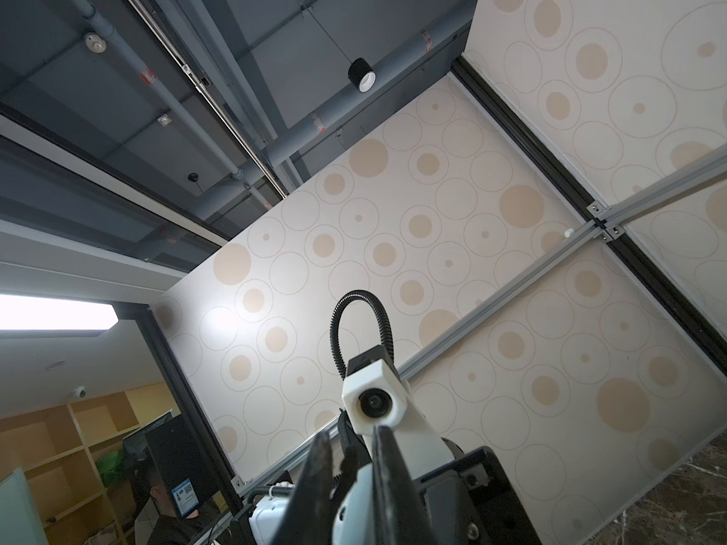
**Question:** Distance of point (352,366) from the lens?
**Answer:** 8.3 inches

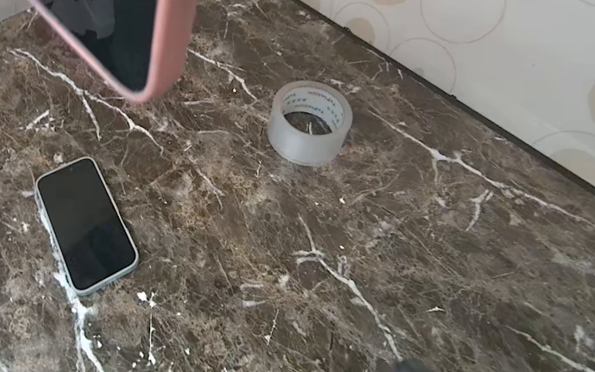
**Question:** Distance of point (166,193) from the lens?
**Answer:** 18.3 inches

